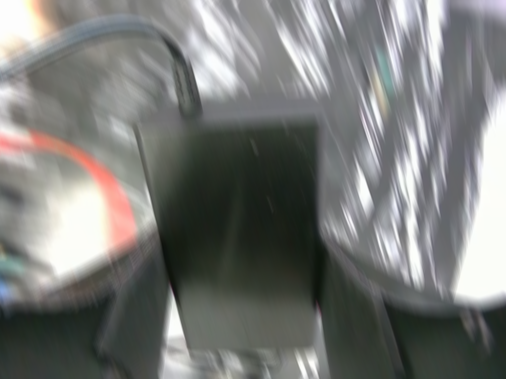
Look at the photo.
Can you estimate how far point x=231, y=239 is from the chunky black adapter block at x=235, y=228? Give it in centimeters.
~0.5 cm
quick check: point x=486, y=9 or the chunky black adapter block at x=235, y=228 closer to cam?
the chunky black adapter block at x=235, y=228
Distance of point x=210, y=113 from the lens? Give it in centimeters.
~10.8 cm
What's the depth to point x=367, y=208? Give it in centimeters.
~41.7 cm
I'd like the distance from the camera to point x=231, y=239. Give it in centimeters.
~11.7 cm
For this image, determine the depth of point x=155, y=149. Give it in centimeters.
~10.1 cm
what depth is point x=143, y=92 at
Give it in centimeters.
~39.3 cm
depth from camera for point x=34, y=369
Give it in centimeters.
~4.9 cm
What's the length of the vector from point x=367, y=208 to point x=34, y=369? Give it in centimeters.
~40.9 cm
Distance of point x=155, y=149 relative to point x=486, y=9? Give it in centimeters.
~51.5 cm
